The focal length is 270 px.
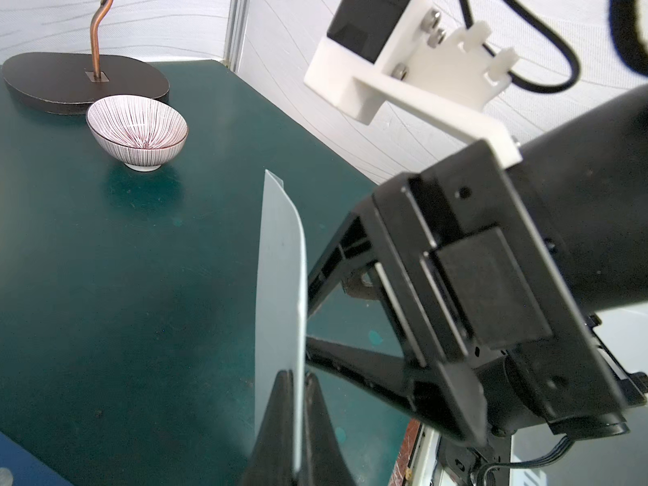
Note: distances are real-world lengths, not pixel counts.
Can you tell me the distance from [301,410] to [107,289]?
26.4 centimetres

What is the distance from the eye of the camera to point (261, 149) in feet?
1.60

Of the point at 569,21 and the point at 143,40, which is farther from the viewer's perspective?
the point at 143,40

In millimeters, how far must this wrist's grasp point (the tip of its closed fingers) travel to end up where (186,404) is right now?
182

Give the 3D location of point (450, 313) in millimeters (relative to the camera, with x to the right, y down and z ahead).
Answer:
(33, 17, 76)

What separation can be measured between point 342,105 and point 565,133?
0.239 feet

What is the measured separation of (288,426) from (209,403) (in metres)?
0.20

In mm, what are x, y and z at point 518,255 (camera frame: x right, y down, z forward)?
(45, 3, 69)

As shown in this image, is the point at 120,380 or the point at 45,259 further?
the point at 45,259

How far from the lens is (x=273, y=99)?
66.1 cm

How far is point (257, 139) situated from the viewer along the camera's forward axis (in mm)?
501

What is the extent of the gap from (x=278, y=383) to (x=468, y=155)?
0.08 m

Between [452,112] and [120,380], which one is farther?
[120,380]

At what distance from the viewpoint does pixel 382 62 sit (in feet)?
0.33

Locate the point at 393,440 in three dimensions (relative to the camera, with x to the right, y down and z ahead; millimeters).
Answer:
(66, 181, 279)

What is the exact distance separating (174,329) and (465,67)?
0.919 feet

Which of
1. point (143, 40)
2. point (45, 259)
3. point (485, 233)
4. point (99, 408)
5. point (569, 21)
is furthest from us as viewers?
point (143, 40)

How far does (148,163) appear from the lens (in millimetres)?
318

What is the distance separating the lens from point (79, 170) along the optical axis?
304 millimetres

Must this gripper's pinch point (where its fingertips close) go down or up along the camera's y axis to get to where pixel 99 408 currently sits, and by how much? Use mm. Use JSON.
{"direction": "down", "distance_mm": 71}

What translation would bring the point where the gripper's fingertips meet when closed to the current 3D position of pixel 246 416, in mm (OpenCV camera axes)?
(-59, 94, 139)

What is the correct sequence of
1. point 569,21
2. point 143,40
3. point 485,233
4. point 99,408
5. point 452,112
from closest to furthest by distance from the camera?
point 485,233 < point 452,112 < point 99,408 < point 569,21 < point 143,40

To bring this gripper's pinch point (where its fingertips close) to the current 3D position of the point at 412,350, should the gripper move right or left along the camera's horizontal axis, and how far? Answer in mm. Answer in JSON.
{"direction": "right", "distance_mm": 34}

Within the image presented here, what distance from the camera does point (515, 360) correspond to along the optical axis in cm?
7.9

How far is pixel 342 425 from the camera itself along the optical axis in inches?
10.47

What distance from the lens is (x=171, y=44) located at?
546 millimetres

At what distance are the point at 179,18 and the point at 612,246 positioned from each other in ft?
2.41
